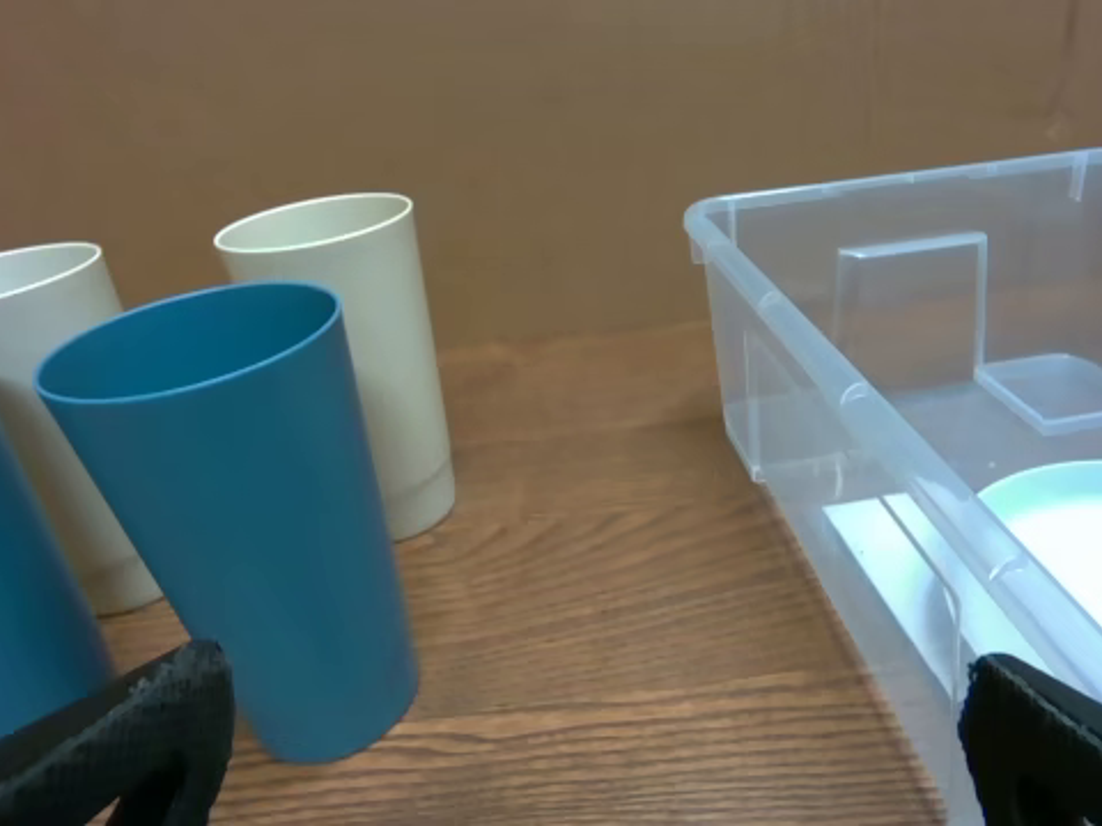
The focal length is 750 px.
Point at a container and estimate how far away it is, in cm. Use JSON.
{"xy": [1027, 340], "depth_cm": 47.2}
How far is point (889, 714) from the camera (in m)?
0.277
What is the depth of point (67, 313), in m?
0.308
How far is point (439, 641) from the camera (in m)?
0.332
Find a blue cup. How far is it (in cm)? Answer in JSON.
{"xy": [196, 391], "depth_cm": 19.9}
